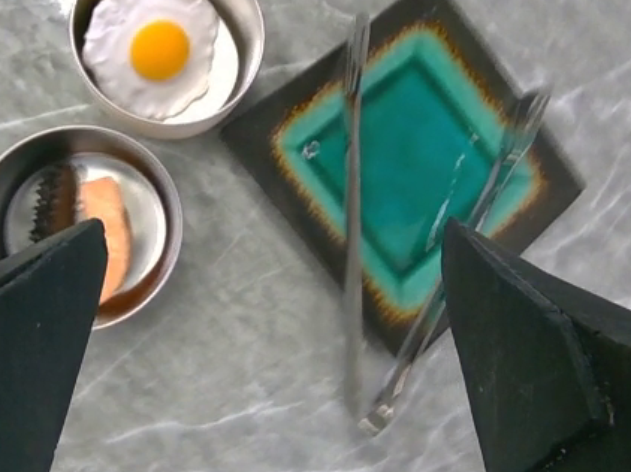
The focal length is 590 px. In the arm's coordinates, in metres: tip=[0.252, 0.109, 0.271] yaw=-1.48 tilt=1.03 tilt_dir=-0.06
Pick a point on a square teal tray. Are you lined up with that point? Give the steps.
Square teal tray: at (437, 97)
Spot straight below the gripper: (199, 239)
Gap right in the picture ≈ 0.176 m
Gap up in the picture ≈ 0.107 m
Picture right, in the arm's axes = (cos(yaw), sin(yaw)) = (cos(-1.48), sin(-1.48)) = (0.091, -0.996)
Picture up, in the arm's axes = (-sin(yaw), cos(yaw)) = (0.996, 0.091)
Move = gap right · picture right + gap up · picture up = 0.176 · (0.091, -0.996) + 0.107 · (0.996, 0.091) = (0.123, -0.166) m
Target = tip + move = (0.252, 0.109) + (0.123, -0.166) = (0.375, -0.057) m
Length of the move = √(0.123² + (-0.166)²) = 0.207 m
Lined up (within 0.02 m)? 0.207 ≥ 0.02, so no
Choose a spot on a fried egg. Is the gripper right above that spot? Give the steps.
Fried egg: at (151, 35)
Spot straight below the gripper: (199, 239)
Gap right in the picture ≈ -0.036 m
Gap up in the picture ≈ 0.125 m
Picture right, in the arm's axes = (cos(yaw), sin(yaw)) = (cos(-1.48), sin(-1.48)) = (0.091, -0.996)
Picture up, in the arm's axes = (-sin(yaw), cos(yaw)) = (0.996, 0.091)
Move = gap right · picture right + gap up · picture up = -0.036 · (0.091, -0.996) + 0.125 · (0.996, 0.091) = (0.121, 0.047) m
Target = tip + move = (0.252, 0.109) + (0.121, 0.047) = (0.373, 0.156) m
Length of the move = √(0.121² + 0.047²) = 0.130 m
Lined up (within 0.02 m)? 0.130 ≥ 0.02, so no
